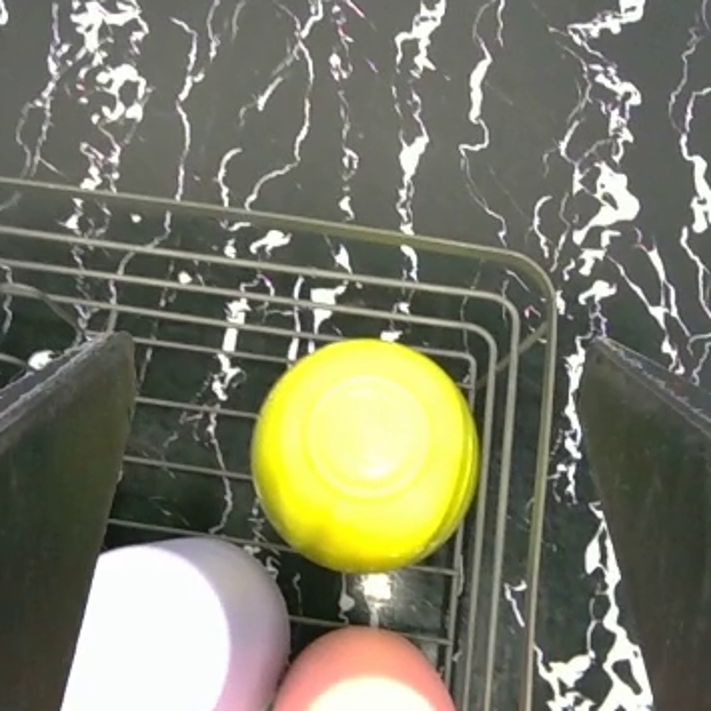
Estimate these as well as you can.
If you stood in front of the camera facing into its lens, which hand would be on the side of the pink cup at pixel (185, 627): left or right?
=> right
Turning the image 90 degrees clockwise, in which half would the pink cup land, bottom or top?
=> top
